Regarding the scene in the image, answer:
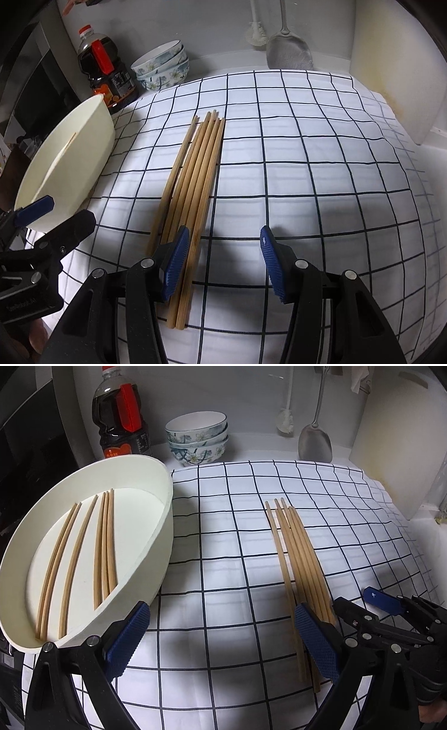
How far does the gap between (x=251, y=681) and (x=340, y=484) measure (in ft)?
1.23

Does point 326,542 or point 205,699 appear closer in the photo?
point 205,699

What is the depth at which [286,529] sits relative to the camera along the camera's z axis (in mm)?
233

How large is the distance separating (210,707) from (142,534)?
0.20m

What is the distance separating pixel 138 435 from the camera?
257mm

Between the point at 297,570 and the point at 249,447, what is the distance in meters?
0.34

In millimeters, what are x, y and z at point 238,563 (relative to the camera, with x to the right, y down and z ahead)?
(17, 18, 204)

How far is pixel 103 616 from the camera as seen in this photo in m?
0.09

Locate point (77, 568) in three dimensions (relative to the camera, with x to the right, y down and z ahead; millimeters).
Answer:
(-175, 23, 169)

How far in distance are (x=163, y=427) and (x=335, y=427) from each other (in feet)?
1.48

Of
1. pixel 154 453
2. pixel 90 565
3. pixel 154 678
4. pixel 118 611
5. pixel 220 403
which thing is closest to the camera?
pixel 118 611

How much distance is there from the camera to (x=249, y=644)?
0.15 meters

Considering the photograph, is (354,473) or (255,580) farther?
(354,473)

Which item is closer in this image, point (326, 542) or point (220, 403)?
point (326, 542)

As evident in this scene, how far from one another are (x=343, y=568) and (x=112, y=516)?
31.8 centimetres

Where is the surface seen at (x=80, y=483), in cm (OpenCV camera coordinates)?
(-24.7, -11.3, 23.1)

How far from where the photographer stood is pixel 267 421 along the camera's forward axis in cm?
35.1

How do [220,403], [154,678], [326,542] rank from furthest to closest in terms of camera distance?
[220,403] → [326,542] → [154,678]

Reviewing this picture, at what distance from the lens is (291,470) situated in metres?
0.31

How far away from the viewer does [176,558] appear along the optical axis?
0.681 feet

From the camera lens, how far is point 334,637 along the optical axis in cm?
6.7

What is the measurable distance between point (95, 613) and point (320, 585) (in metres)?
0.21

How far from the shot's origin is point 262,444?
1.291ft
